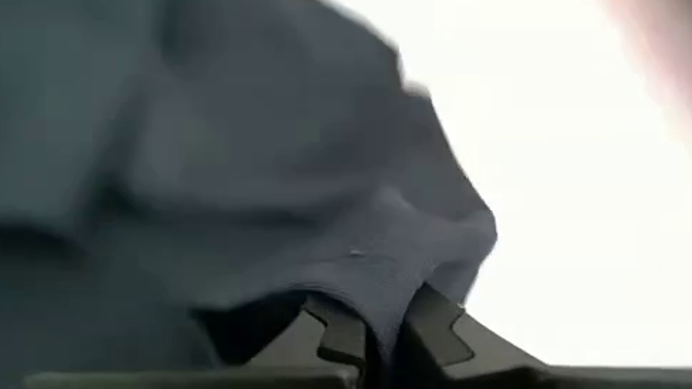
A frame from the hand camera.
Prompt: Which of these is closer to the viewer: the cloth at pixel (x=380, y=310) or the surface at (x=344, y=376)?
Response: surface at (x=344, y=376)

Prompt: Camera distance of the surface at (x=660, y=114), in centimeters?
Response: 28.5

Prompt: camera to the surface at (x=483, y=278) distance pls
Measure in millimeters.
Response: 229

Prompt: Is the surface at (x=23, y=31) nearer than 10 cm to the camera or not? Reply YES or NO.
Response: NO.

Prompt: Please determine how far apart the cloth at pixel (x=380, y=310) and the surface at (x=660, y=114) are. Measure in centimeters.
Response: 28.6

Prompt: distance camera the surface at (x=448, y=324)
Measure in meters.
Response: 0.071

